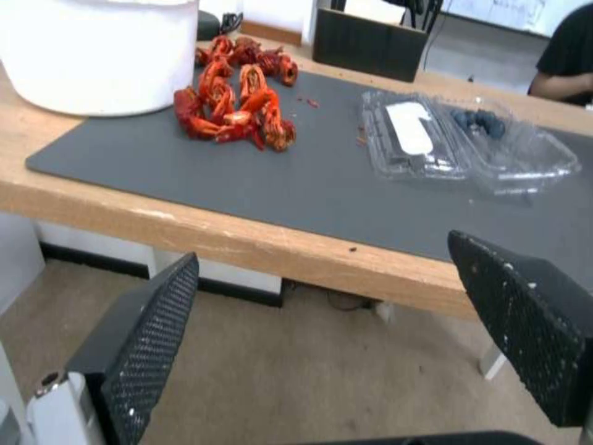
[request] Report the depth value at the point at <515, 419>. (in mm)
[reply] 1044
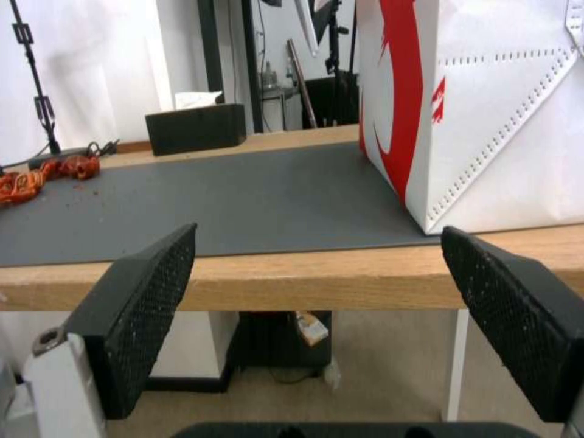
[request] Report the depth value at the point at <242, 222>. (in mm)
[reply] 315
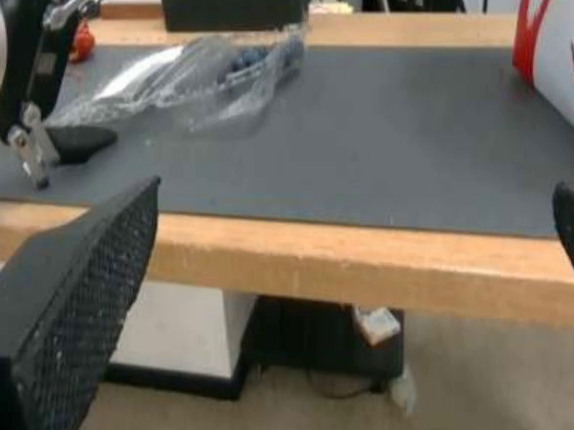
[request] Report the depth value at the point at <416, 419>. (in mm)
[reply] 1185
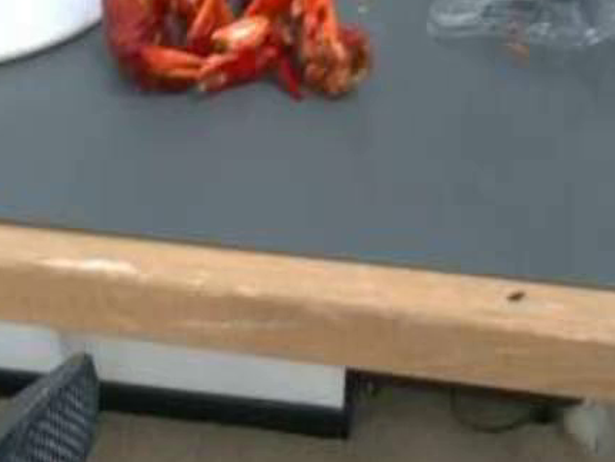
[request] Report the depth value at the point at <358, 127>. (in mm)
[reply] 315
